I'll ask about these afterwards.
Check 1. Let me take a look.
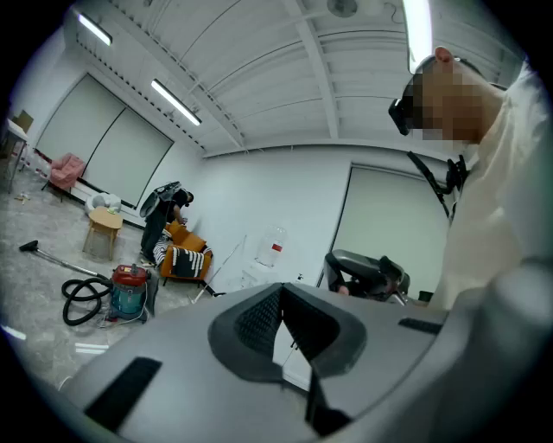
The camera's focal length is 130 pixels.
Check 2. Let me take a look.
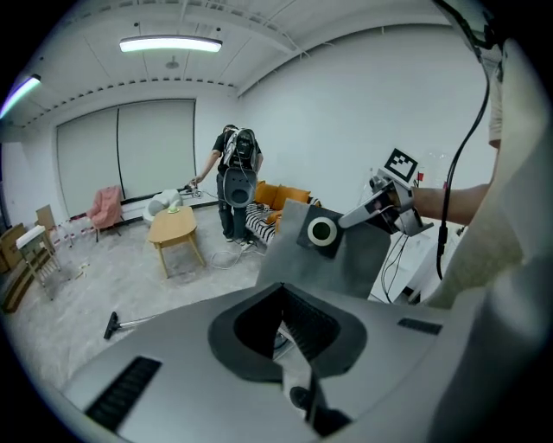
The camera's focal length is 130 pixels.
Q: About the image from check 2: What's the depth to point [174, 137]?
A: 2.13 m.
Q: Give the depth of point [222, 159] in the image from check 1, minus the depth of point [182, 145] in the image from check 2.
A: 0.78 m.
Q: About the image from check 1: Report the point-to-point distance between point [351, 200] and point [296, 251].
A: 0.93 m.
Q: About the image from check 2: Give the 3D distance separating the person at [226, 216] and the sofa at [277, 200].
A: 0.76 m.
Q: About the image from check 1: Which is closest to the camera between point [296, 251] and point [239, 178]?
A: Point [296, 251].
